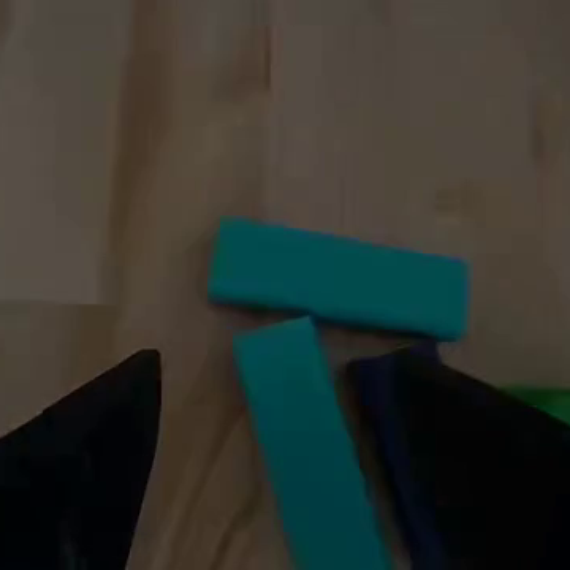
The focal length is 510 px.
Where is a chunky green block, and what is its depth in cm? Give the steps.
Location: (330, 521)
Opposite edges: (266, 466), (350, 440)
Size in the image = sqrt((350 - 266)**2 + (466 - 440)**2) = 88 px
True size ~ 2.4 cm
Depth = focal length * true size / size in the image = 510 * 2.4 / 88 = 13.9 cm
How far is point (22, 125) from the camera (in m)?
0.17
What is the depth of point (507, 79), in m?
0.19
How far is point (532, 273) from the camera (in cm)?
16.9
